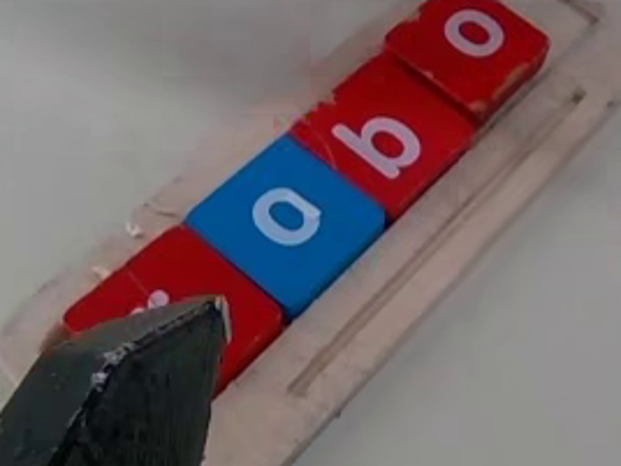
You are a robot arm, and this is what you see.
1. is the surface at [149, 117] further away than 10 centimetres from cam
yes
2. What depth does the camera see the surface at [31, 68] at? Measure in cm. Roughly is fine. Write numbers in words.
twenty-two centimetres
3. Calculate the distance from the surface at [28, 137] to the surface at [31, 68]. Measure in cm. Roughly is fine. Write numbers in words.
two centimetres
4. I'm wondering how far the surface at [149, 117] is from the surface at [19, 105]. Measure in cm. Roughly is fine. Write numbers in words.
three centimetres
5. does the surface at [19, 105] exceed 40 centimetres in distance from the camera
no
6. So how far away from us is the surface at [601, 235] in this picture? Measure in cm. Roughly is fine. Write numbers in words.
twenty centimetres
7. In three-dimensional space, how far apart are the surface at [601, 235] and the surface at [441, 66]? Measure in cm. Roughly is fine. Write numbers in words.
five centimetres
